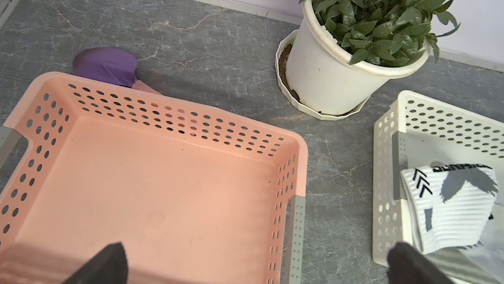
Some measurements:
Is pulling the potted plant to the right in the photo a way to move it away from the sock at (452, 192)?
no
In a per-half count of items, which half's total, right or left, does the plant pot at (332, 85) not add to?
left
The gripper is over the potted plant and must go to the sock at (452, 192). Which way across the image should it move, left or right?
right
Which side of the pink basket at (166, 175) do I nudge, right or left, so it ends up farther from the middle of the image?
right
